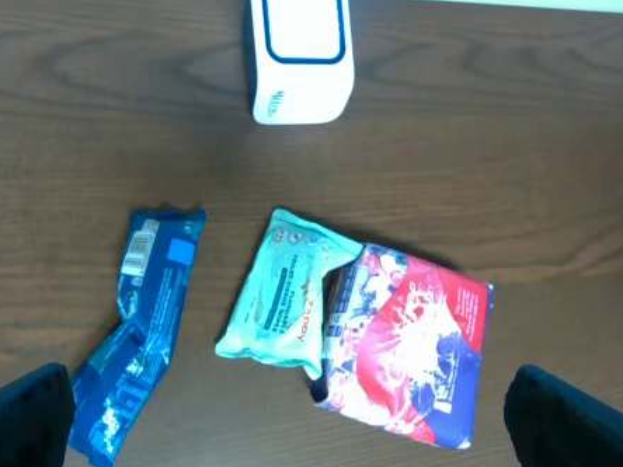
distance camera to pixel column 209, row 75 ... 17 inches
measured distance pixel column 89, row 368 to pixel column 118, row 264 ... 3 inches
distance from camera to pixel column 89, row 368 ... 12 inches
line length pixel column 21, row 52 to pixel column 418, row 145 ... 15 inches
nearer to lens (pixel column 400, row 108 / pixel column 21, row 52) ... pixel column 21, row 52
